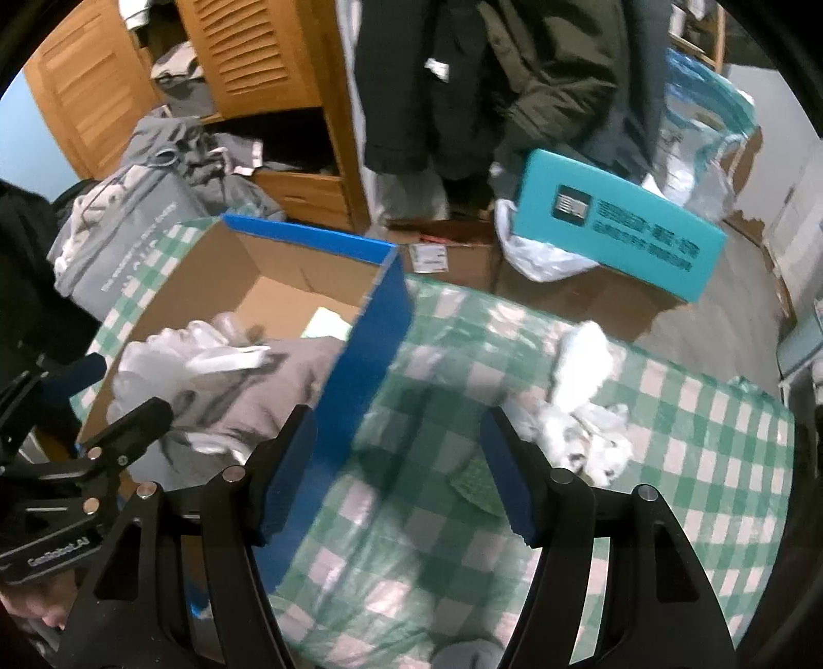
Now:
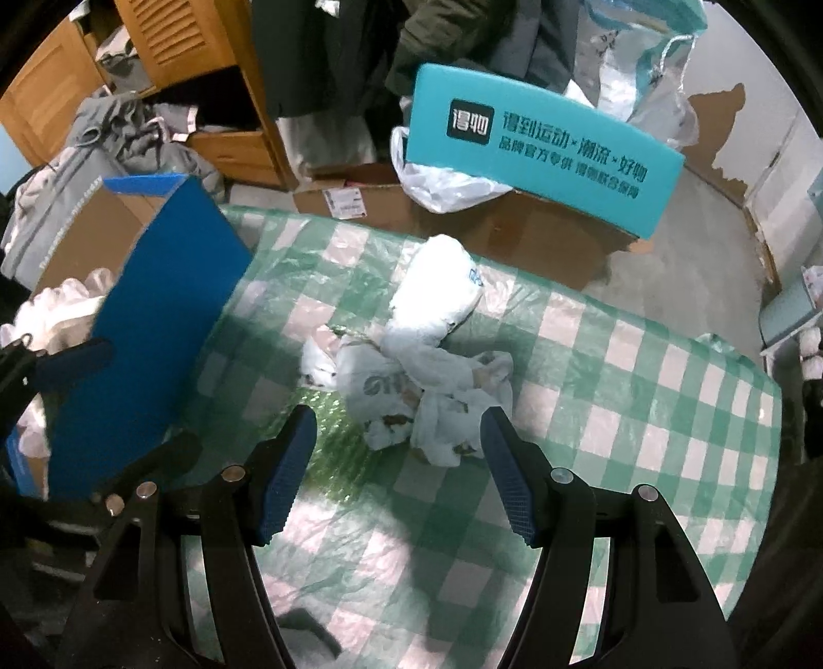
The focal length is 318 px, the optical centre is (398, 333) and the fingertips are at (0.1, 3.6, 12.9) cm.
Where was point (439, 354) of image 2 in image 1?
[597, 410]
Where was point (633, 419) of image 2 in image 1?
[694, 446]
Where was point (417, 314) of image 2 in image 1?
[580, 382]
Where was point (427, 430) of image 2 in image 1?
[593, 462]
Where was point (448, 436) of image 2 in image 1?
[603, 465]
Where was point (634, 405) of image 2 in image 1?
[695, 436]
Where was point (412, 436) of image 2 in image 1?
[585, 467]
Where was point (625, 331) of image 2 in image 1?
[690, 384]
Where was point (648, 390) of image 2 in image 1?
[704, 425]
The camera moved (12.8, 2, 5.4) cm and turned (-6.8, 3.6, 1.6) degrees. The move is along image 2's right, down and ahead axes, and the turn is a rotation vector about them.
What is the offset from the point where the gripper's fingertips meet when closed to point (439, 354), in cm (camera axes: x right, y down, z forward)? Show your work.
Same point in image 1: (597, 410)
Lens distortion: too large to triangulate
Depth by eye ~ 17.7 cm
Right of the camera = (x - centre x) * depth / focal length = (439 - 398) * 17.7 / 318 = 2.3 cm
Down from the camera = (y - centre y) * depth / focal length = (354 - 333) * 17.7 / 318 = 1.2 cm
Offset = (right, down, depth) - fingertips = (2.3, 1.2, 17.7) - (0.1, 3.6, 12.9) = (2.2, -2.4, 4.8) cm
If I closed now, would that point be between the fingertips? no
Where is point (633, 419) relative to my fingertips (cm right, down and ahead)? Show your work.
Same point in image 1: (694, 446)
Lens distortion: too large to triangulate
Depth by eye ~ 19.4 cm
Right of the camera ~ 18.6 cm
Down from the camera ~ 6.8 cm
Offset = (right, down, depth) - fingertips = (18.6, 6.8, 19.4) - (0.1, 3.6, 12.9) = (18.5, 3.2, 6.5) cm
If I closed now, would that point be between the fingertips? no
